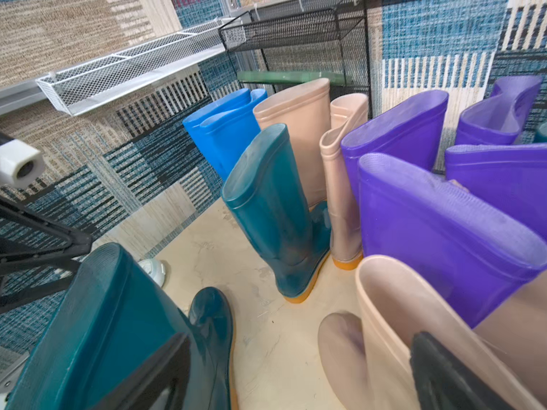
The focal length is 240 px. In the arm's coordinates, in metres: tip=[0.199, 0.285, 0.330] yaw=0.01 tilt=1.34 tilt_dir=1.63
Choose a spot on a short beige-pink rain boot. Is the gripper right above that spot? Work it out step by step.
Short beige-pink rain boot: pixel (380, 367)
Going straight down, the gripper lands at: (323, 394)
Offset right in the image ≈ 0.035 m
Offset up in the image ≈ 0.024 m
Image right, in the arm's axes = (cos(yaw), sin(yaw)) = (cos(0.01), sin(0.01)) = (1.000, 0.010)
Image up, in the arm's axes = (-sin(yaw), cos(yaw)) = (-0.010, 1.000)
Move = offset right × image right + offset up × image up = 0.035 × (1.000, 0.010) + 0.024 × (-0.010, 1.000) = (0.035, 0.024) m
Goal = tip + move = (0.199, 0.285) + (0.035, 0.024) = (0.234, 0.309) m
Length of the move = √(0.035² + 0.024²) = 0.042 m
Lined up (within 0.02 m)? 0.042 ≥ 0.02, so no
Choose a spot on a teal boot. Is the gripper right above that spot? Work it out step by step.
Teal boot: pixel (287, 233)
Going straight down, the gripper lands at: (323, 394)
Offset right in the image ≈ -0.058 m
Offset up in the image ≈ 0.224 m
Image right, in the arm's axes = (cos(yaw), sin(yaw)) = (cos(0.01), sin(0.01)) = (1.000, 0.010)
Image up, in the arm's axes = (-sin(yaw), cos(yaw)) = (-0.010, 1.000)
Move = offset right × image right + offset up × image up = -0.058 × (1.000, 0.010) + 0.224 × (-0.010, 1.000) = (-0.060, 0.223) m
Goal = tip + move = (0.199, 0.285) + (-0.060, 0.223) = (0.139, 0.508) m
Length of the move = √((-0.060)² + 0.223²) = 0.231 m
Lined up (within 0.02 m)? 0.231 ≥ 0.02, so no
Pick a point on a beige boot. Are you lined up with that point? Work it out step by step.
Beige boot: pixel (353, 106)
Going straight down, the gripper lands at: (323, 394)
Offset right in the image ≈ 0.072 m
Offset up in the image ≈ 0.350 m
Image right, in the arm's axes = (cos(yaw), sin(yaw)) = (cos(0.01), sin(0.01)) = (1.000, 0.010)
Image up, in the arm's axes = (-sin(yaw), cos(yaw)) = (-0.010, 1.000)
Move = offset right × image right + offset up × image up = 0.072 × (1.000, 0.010) + 0.350 × (-0.010, 1.000) = (0.068, 0.351) m
Goal = tip + move = (0.199, 0.285) + (0.068, 0.351) = (0.267, 0.636) m
Length of the move = √(0.068² + 0.351²) = 0.358 m
Lined up (within 0.02 m)? 0.358 ≥ 0.02, so no
